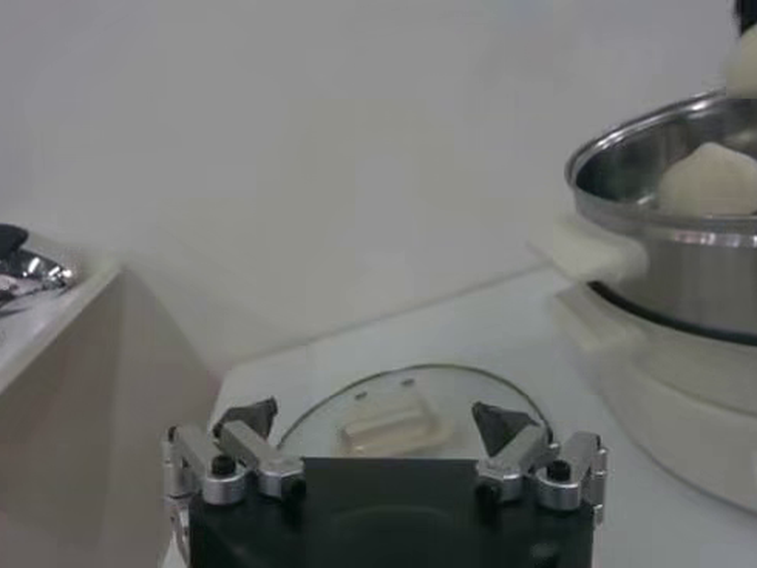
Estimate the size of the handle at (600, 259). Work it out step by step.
True size: about 6.9 cm
Edges: (542, 234), (638, 275)
Size in pixels = sqrt((638 - 542)^2 + (275 - 234)^2) = 104 px
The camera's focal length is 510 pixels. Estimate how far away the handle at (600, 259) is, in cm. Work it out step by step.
Depth = focal length * true size / size in pixels = 510 * 6.9 / 104 = 33.8 cm
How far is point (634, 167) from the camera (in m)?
0.423
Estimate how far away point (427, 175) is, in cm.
65.0
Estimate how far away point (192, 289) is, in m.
0.702
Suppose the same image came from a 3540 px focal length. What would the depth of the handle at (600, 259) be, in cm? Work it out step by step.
Depth = focal length * true size / size in pixels = 3540 * 6.9 / 104 = 234.9 cm
